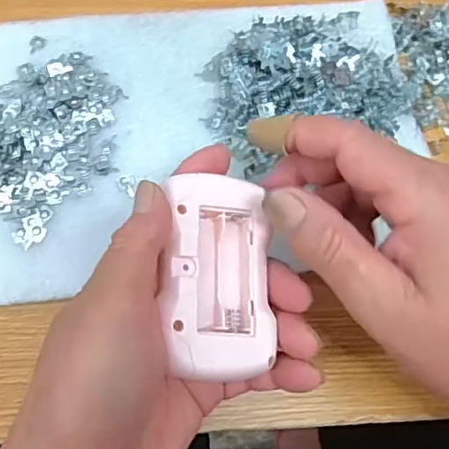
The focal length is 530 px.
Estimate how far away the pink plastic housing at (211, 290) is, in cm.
22.7
